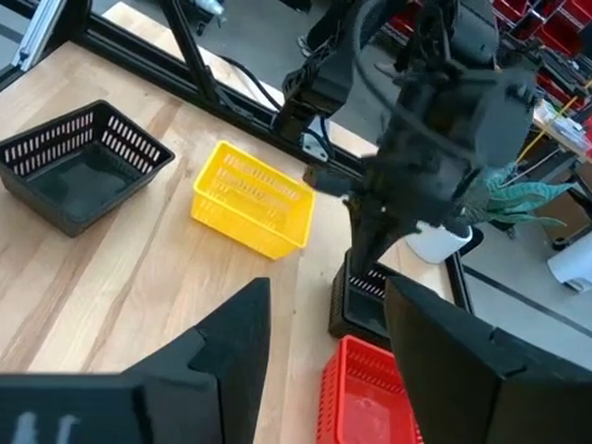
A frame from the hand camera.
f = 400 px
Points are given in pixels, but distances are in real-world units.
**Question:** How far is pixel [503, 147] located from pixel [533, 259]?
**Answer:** 314.5 cm.

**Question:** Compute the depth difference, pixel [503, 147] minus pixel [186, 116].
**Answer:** -28.6 cm.

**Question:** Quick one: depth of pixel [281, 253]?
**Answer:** 50.1 cm.

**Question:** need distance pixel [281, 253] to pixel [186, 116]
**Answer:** 27.5 cm.

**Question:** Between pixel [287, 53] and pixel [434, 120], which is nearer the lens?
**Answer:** Pixel [434, 120].

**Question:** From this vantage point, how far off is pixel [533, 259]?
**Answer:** 300.7 cm.

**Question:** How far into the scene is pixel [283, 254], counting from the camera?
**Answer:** 50.2 cm.

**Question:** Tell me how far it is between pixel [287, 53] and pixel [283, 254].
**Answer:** 280.9 cm.

